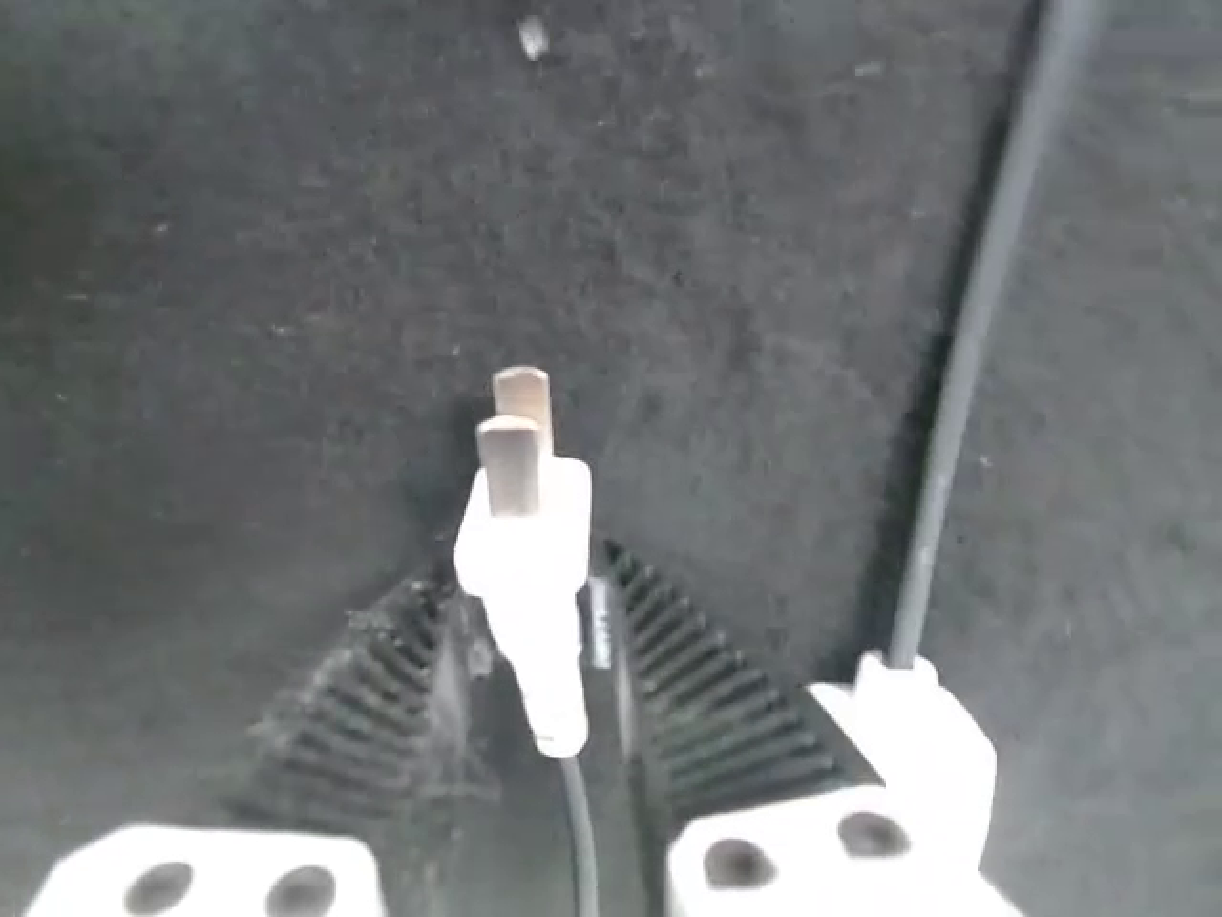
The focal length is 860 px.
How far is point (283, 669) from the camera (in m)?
0.13
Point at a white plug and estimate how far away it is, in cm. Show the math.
Location: (524, 535)
Edges: (455, 561), (588, 563)
Size in the image = √((588 - 455)² + (563 - 561)²) = 133 px
Actual size ≈ 1.8 cm
Distance from the camera = focal length · actual size / size in the image = 860 · 1.8 / 133 = 11.6 cm
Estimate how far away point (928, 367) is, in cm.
12.4
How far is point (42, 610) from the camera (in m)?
0.13
